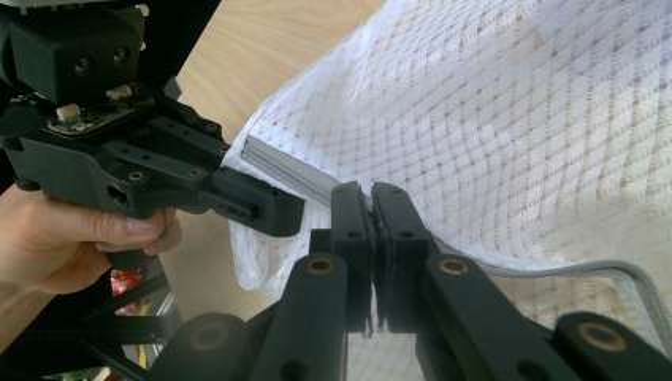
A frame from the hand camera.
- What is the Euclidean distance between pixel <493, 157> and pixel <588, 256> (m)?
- 0.050 m
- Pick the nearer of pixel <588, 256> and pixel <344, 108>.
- pixel <588, 256>
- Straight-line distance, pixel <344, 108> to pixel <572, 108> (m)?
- 0.089 m
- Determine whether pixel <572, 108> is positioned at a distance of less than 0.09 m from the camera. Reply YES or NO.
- NO
